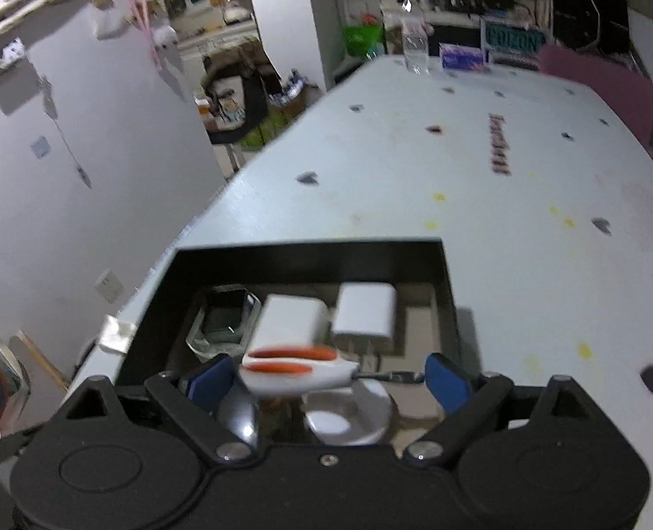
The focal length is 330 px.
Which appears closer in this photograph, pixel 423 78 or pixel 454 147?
pixel 454 147

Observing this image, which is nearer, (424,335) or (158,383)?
(158,383)

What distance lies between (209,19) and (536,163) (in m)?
2.945

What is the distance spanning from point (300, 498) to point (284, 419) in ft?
0.492

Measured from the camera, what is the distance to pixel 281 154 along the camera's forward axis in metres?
0.459

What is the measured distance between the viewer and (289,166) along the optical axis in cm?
43.0

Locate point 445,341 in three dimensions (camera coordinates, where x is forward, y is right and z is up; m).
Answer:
(0.181, 0.070, -0.045)

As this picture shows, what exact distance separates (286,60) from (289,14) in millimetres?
340

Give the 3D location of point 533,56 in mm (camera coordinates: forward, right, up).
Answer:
(1227, 1095, 1138)

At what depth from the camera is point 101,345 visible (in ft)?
0.843

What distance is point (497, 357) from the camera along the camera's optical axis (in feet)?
0.670

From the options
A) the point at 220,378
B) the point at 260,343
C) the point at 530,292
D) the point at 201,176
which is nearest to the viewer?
the point at 220,378

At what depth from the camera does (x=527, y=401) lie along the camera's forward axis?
7.3 centimetres

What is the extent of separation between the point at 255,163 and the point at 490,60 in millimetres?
1671

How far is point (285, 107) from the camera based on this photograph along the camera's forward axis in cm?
186.9

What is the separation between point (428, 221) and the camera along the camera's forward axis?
31.3 cm

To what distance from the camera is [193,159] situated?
1205mm

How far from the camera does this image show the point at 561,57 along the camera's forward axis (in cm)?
103.0

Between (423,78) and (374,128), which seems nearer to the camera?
(374,128)

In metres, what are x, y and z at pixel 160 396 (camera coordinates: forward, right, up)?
(0.071, -0.043, -0.033)

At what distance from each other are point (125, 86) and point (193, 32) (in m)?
2.133

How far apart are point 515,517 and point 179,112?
1.355 metres

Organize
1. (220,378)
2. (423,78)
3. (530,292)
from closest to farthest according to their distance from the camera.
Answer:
(220,378) → (530,292) → (423,78)
